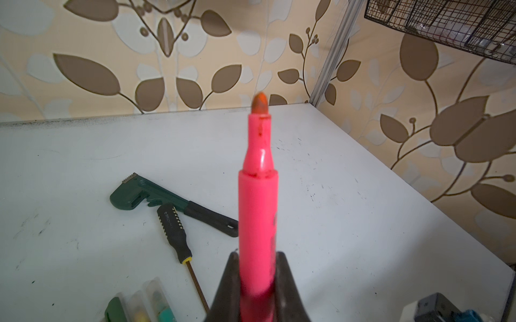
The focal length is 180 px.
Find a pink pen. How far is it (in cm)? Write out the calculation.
Position in the image: (258, 175)
Endpoints: (238, 207), (276, 207)
Size in the image = 276 - 238 = 38 px
True size ≈ 1.3 cm
Distance from the camera = focal length × true size / size in the image = 180 × 1.3 / 38 = 6.2 cm
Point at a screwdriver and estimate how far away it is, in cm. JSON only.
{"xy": [167, 213], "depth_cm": 27.9}
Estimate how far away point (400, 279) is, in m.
0.319
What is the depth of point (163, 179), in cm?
35.4
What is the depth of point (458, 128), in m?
0.472
